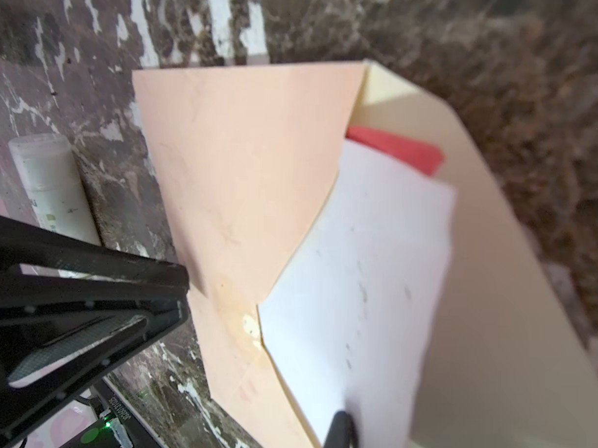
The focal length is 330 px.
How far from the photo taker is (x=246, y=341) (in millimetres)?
142

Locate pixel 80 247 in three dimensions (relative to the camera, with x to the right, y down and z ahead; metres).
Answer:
(-0.086, 0.008, 0.150)

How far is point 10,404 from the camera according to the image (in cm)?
13.1

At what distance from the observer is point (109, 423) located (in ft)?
1.312

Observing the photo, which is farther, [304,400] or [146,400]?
[146,400]

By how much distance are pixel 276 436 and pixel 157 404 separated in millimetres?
191

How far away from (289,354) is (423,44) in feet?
0.328

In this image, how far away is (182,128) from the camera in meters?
0.122

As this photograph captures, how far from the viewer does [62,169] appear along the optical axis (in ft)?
0.703

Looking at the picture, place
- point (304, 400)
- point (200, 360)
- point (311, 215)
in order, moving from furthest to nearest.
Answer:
1. point (200, 360)
2. point (304, 400)
3. point (311, 215)

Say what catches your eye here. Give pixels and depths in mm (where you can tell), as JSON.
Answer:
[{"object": "white glue stick", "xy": [49, 183], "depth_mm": 212}, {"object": "letter", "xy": [370, 283]}]

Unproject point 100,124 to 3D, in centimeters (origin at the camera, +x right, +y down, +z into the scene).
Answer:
(-9.4, -4.6, 17.7)

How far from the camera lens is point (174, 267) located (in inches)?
6.30

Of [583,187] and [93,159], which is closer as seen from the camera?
[583,187]

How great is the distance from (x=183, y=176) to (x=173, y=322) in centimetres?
5.7

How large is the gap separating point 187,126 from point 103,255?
0.067 metres

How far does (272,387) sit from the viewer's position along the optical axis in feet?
0.457

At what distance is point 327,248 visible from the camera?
87 mm
